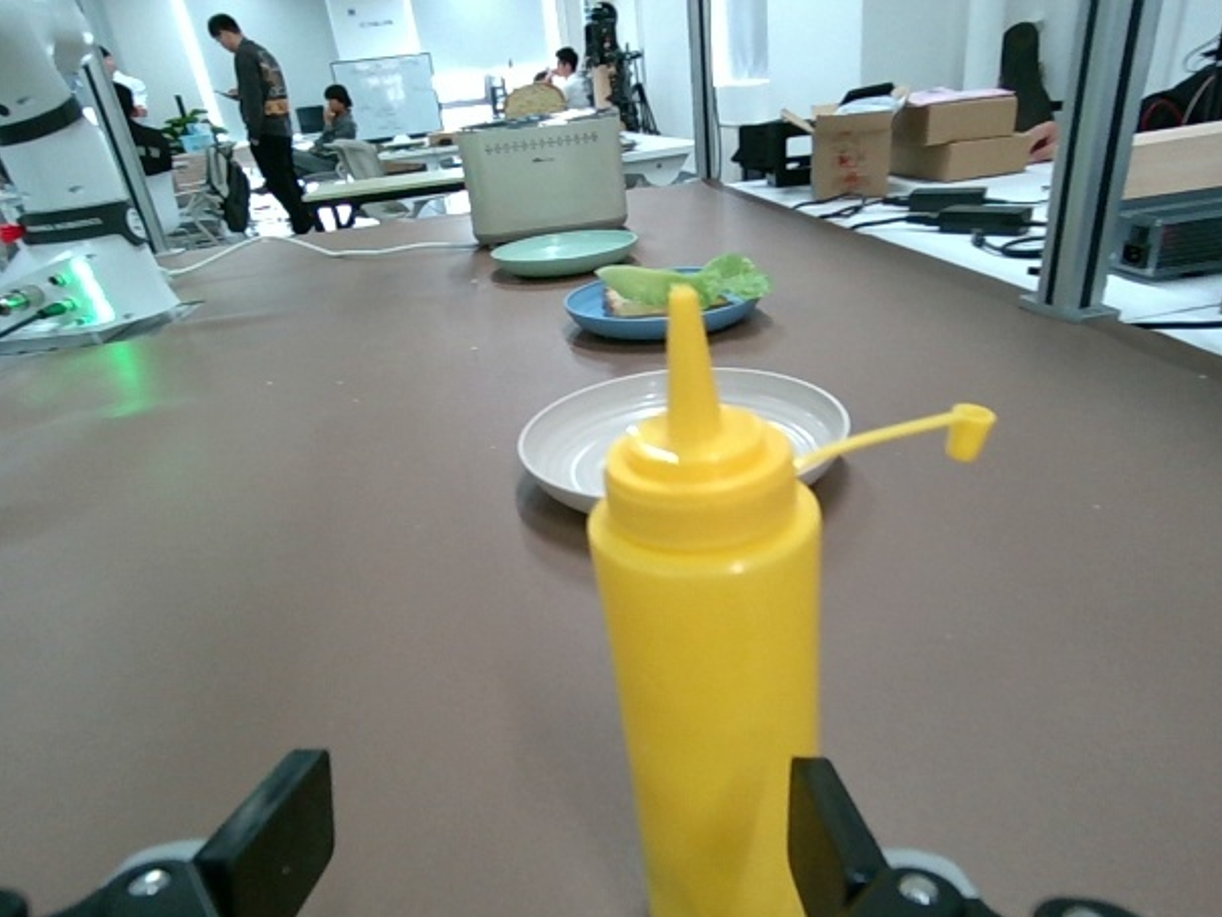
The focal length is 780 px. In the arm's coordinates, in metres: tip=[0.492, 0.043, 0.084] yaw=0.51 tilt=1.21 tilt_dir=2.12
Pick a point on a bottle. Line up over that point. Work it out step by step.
Bottle: at (705, 520)
Going straight down, the gripper lands: below the image
Offset right in the image: about 0.033 m
Offset up in the image: about 0.006 m
Image right, in the arm's axes = (cos(yaw), sin(yaw)) = (cos(0.51), sin(0.51)) = (0.873, 0.488)
Image up, in the arm's axes = (-sin(yaw), cos(yaw)) = (-0.488, 0.873)
Move = offset right * image right + offset up * image up = 0.033 * (0.873, 0.488) + 0.006 * (-0.488, 0.873) = (0.026, 0.021) m
Goal = tip + move = (0.492, 0.043) + (0.026, 0.021) = (0.518, 0.064) m
Length of the move = sqrt(0.026^2 + 0.021^2) = 0.033 m
Lined up before moving (within 0.02 m)? 0.033 >= 0.02, so no
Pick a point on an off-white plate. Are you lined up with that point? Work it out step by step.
Off-white plate: at (566, 439)
Going straight down, the gripper lands: below the image
Offset right in the image: about -0.027 m
Offset up in the image: about 0.357 m
Image right, in the arm's axes = (cos(yaw), sin(yaw)) = (cos(0.51), sin(0.51)) = (0.873, 0.488)
Image up, in the arm's axes = (-sin(yaw), cos(yaw)) = (-0.488, 0.873)
Move = offset right * image right + offset up * image up = -0.027 * (0.873, 0.488) + 0.357 * (-0.488, 0.873) = (-0.198, 0.298) m
Goal = tip + move = (0.492, 0.043) + (-0.198, 0.298) = (0.294, 0.341) m
Length of the move = sqrt((-0.198)^2 + 0.298^2) = 0.358 m
Lined up (within 0.02 m)? 0.358 >= 0.02, so no
